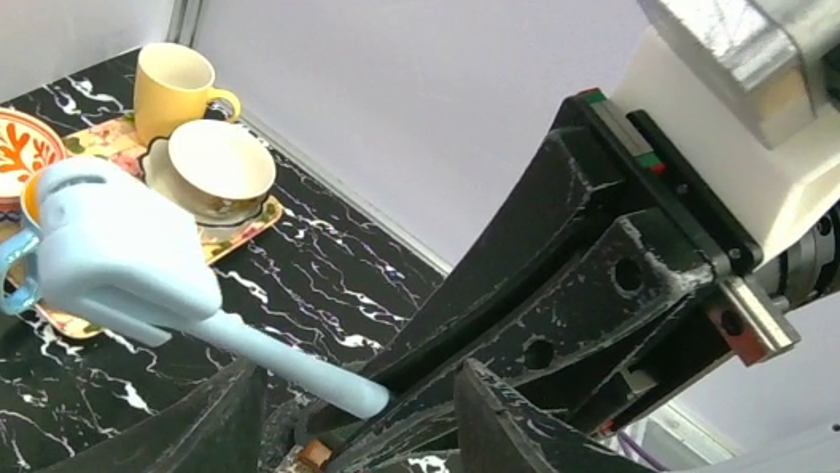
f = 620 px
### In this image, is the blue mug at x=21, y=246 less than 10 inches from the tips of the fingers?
no

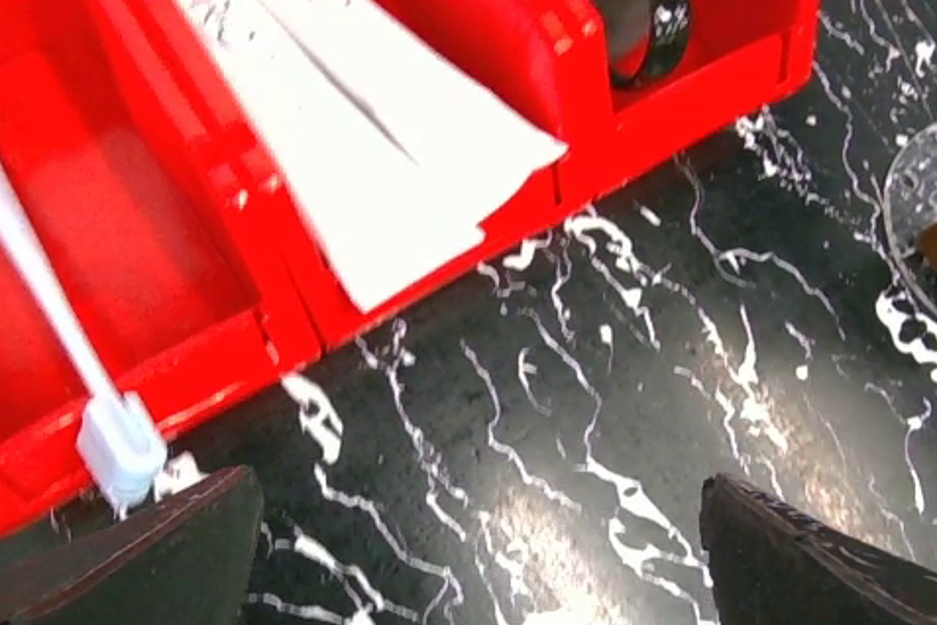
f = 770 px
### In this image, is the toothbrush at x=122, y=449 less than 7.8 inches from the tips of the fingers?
yes

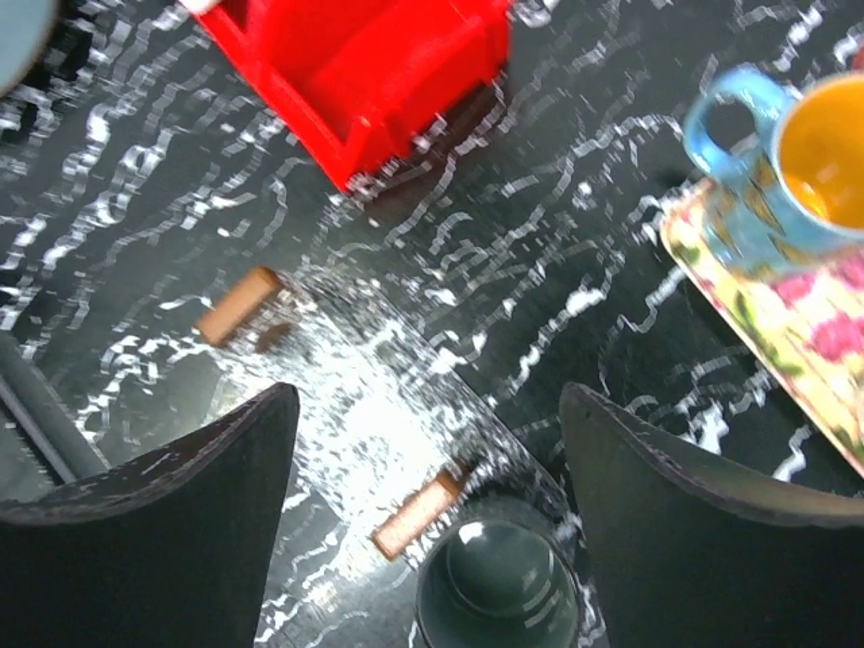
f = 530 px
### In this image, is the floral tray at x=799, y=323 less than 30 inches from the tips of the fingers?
yes

